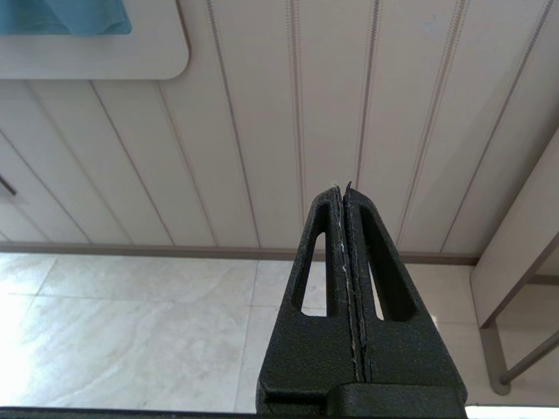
Input: How far does the camera sit from the floor seen at x=110, y=332 in mm?
Output: 942
Input: How far does the camera sit from the surface at x=496, y=138 in mm?
Output: 663
Input: How far does the camera sit from the surface at x=485, y=263 in mm?
Output: 856
Input: How far does the camera sit from the surface at x=476, y=49 in mm?
Output: 545
Input: How far does the camera sit from the surface at x=48, y=83 in mm?
Output: 666
